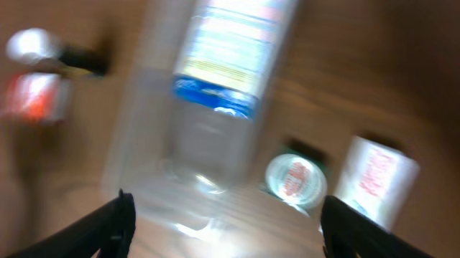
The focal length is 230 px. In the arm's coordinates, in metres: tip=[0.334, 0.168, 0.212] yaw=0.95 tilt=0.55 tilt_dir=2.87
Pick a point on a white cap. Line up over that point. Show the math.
White cap: pixel (32, 46)
Where the gripper would land: (262, 168)
Gap right in the image ≈ -0.252 m
Gap up in the image ≈ 0.141 m
Image right, in the arm's axes = (cos(yaw), sin(yaw)) = (cos(0.95), sin(0.95)) = (0.582, 0.813)
Image up, in the arm's axes = (-sin(yaw), cos(yaw)) = (-0.813, 0.582)
Move = gap right × image right + gap up × image up = -0.252 × (0.582, 0.813) + 0.141 × (-0.813, 0.582) = (-0.261, -0.123) m
Goal = tip + move = (0.334, 0.168) + (-0.261, -0.123) = (0.073, 0.045) m
Distance to move = √((-0.261)² + (-0.123)²) = 0.289 m
Lined up to begin with (within 0.02 m)? 0.289 ≥ 0.02, so no
